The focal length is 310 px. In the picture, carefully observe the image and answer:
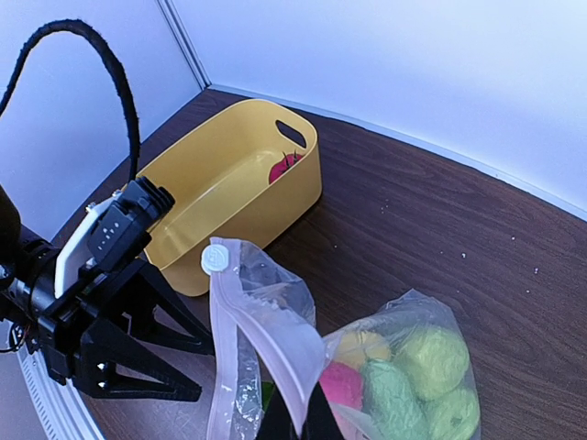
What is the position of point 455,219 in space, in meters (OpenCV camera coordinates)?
(0.229, 0.002, 0.414)

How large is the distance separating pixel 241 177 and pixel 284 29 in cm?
30.5

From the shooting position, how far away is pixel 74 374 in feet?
0.468

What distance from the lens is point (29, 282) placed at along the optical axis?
14.9 cm

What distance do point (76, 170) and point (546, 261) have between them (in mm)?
1020

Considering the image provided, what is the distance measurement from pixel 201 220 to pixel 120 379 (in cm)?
37.8

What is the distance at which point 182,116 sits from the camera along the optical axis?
764mm

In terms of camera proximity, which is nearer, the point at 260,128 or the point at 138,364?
the point at 138,364

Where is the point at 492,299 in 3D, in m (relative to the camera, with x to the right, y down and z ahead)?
(0.248, 0.104, 0.337)

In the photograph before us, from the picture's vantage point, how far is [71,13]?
48.3 cm

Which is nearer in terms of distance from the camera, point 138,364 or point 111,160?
point 138,364

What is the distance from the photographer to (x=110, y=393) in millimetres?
152

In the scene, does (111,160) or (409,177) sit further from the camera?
(111,160)

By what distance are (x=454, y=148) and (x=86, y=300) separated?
1.811 feet

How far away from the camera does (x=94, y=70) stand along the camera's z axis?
1.982 feet

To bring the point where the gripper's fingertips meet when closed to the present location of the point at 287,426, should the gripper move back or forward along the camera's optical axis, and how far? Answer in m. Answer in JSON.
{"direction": "back", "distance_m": 0.030}

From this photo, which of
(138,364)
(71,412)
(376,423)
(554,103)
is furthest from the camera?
(71,412)

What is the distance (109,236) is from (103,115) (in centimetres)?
74.3

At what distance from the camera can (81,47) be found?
1.793 feet

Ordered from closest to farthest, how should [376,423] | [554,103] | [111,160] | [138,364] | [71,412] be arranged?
[138,364], [376,423], [554,103], [71,412], [111,160]

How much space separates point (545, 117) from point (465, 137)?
0.148 meters

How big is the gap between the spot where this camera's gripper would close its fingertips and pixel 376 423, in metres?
0.192

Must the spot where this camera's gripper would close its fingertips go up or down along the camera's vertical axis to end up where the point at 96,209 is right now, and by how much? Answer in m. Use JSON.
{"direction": "up", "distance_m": 0.059}

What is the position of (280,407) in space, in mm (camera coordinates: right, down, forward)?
(-5, 48, 69)

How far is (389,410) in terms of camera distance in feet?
0.747

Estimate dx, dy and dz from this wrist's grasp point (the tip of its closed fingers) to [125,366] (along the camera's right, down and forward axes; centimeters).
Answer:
(-10.0, 3.0, 5.2)

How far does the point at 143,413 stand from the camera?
34.7cm
